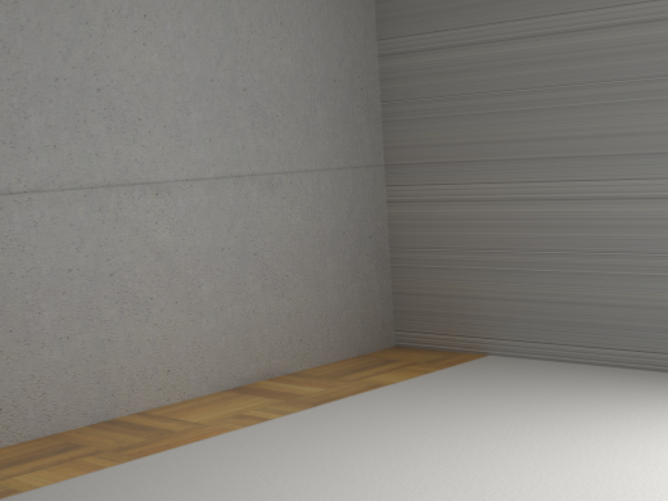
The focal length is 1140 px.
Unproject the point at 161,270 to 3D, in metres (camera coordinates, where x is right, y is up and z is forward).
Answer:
(-0.84, -0.09, 5.65)

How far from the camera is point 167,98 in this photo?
565 centimetres

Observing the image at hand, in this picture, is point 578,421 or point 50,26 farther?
point 50,26

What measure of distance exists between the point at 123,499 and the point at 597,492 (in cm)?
167

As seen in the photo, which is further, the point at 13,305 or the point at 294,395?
the point at 294,395

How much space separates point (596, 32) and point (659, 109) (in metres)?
0.53

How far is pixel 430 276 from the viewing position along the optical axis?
6587 mm

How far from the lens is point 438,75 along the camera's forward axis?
6.38 m

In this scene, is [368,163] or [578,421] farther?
[368,163]

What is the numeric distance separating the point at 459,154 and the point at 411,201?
456 millimetres

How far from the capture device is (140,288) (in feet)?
18.3

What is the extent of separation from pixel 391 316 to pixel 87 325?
206cm

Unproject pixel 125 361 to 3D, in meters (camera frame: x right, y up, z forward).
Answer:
(-0.98, -0.52, 5.52)

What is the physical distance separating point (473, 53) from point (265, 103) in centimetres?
118

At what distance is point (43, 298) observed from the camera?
17.1 feet

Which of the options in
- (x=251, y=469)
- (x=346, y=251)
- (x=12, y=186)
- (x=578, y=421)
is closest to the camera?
(x=251, y=469)

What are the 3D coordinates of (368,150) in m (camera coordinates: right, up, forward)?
(0.20, 0.59, 6.66)

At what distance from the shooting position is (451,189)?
6.41 m

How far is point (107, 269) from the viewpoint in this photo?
17.8ft

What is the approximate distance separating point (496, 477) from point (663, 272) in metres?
1.90

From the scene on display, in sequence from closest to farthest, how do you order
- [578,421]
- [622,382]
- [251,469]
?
[251,469] → [578,421] → [622,382]

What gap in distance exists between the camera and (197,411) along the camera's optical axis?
5.50m

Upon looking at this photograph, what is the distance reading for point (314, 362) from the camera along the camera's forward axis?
6.38 meters
